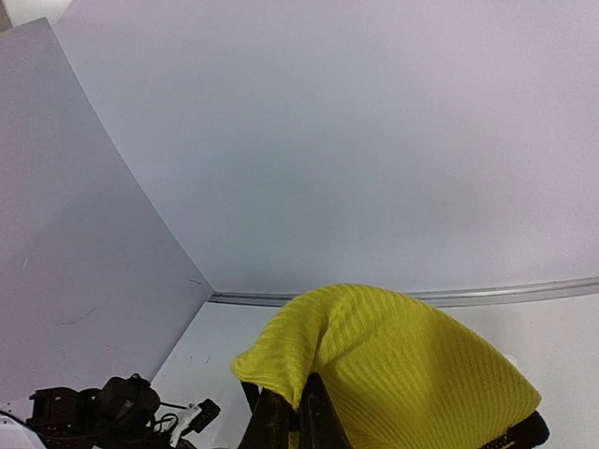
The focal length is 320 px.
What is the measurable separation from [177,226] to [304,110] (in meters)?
0.542

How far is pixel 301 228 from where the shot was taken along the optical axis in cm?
68.5

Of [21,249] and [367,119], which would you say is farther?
[21,249]

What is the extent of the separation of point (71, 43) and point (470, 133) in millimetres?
912

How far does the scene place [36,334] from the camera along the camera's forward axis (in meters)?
0.532

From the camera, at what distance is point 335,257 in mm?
698

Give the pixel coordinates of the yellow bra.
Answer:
(412, 365)

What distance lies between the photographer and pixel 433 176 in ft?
1.612

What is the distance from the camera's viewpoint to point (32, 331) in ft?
1.727

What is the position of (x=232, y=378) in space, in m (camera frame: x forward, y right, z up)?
(0.663, -0.137, -0.346)

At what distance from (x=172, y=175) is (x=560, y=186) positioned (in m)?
0.812

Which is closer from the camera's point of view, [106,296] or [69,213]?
[69,213]

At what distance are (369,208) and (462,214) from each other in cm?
17.3

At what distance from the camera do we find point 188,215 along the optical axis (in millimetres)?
821

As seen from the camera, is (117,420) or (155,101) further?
(155,101)

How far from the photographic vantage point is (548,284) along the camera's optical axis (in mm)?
500

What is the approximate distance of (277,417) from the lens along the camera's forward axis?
69 millimetres

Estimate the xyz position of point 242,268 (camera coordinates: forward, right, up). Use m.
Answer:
(0.871, -0.138, -0.120)
